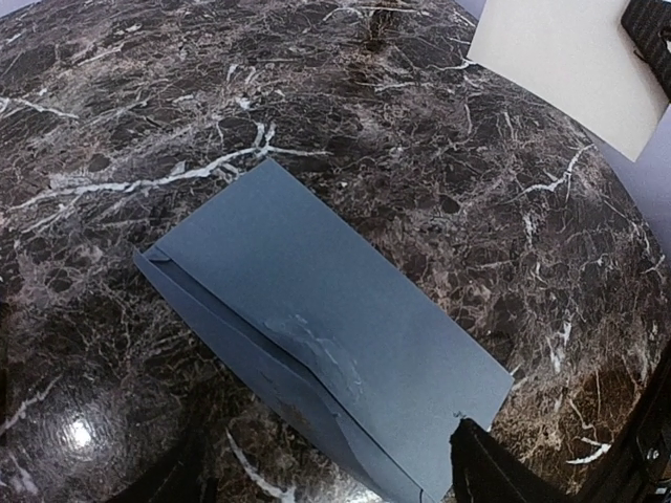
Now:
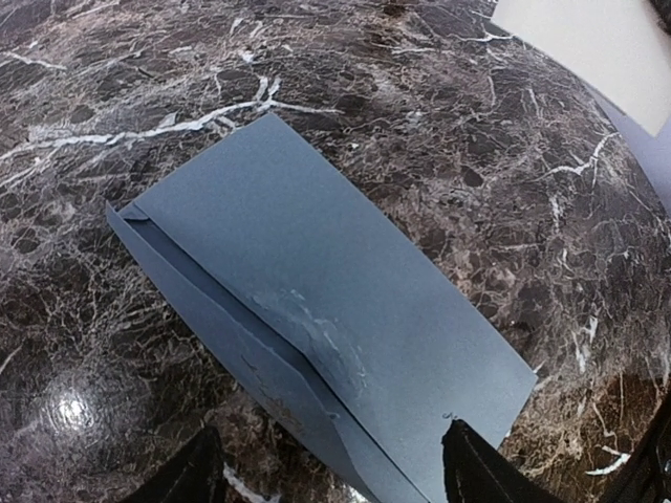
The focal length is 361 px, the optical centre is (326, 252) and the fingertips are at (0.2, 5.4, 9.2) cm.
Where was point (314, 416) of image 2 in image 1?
[320, 417]
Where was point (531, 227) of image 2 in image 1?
[505, 246]
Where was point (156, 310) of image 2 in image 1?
[183, 337]
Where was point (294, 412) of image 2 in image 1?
[304, 414]
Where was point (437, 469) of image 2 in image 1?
[427, 462]
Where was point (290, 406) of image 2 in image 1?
[301, 409]
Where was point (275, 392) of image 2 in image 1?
[288, 399]
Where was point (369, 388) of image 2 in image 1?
[365, 394]
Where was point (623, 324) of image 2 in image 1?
[597, 326]
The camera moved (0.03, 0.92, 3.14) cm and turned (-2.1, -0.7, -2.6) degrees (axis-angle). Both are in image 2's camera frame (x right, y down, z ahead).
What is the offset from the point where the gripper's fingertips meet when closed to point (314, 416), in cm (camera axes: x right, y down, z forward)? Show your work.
In image 1: (320, 417)
Lens distortion: too large to triangulate
Estimated depth ≈ 13.7 cm
Right of the camera ≈ -0.5 cm
Down from the camera ≈ 6.7 cm
From the fingertips = (right, down, depth) - fingertips = (-0.5, 6.7, 13.7) - (0.2, 5.4, 9.2) = (-0.7, 1.3, 4.5) cm
Between the fingers? no
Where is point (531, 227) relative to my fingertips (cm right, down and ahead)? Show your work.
In image 1: (505, 246)
Lens distortion: too large to triangulate
Estimated depth ≈ 21.3 cm
Right of the camera ≈ 13.6 cm
Down from the camera ≈ -1.7 cm
From the fingertips = (right, down, depth) - fingertips = (13.6, -1.7, 21.3) - (0.2, 5.4, 9.2) = (13.4, -7.1, 12.1) cm
Between the fingers? no
